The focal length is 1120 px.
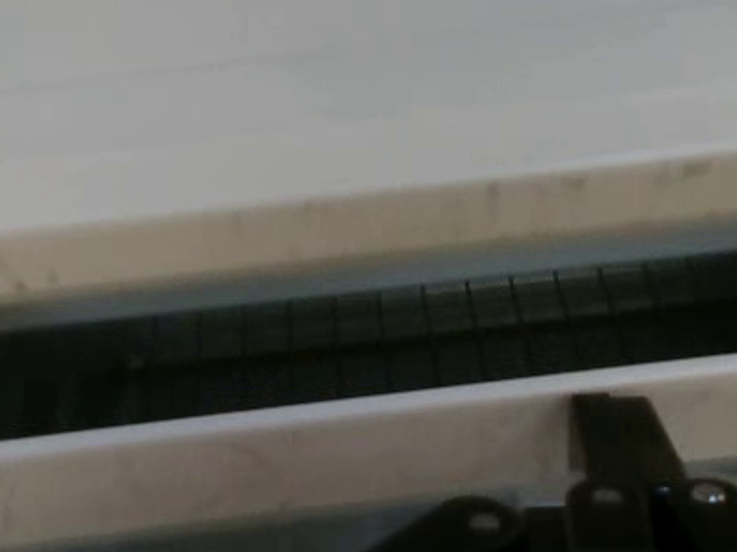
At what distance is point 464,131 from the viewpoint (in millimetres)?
231

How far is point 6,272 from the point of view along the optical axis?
0.739 ft

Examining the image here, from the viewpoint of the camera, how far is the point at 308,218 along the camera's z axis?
22.1 centimetres

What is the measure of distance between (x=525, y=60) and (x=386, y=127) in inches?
1.50

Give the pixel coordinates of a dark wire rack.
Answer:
(432,324)

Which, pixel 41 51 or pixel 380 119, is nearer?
pixel 380 119

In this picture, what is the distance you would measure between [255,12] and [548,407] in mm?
135

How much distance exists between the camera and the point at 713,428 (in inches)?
7.91

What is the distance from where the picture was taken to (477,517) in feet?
0.444

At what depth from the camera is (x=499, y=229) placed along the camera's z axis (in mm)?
225

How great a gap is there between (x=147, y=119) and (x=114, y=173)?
0.020 meters

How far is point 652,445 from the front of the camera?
0.156m

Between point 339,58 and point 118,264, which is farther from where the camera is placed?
point 339,58

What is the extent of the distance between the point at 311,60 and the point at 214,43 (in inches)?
1.02

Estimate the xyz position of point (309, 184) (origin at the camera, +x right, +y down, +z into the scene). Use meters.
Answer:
(-0.012, -0.018, 0.222)

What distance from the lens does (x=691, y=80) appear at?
236 millimetres

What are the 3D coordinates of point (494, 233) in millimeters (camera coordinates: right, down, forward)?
(25, -9, 225)

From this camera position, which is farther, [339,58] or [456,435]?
[339,58]
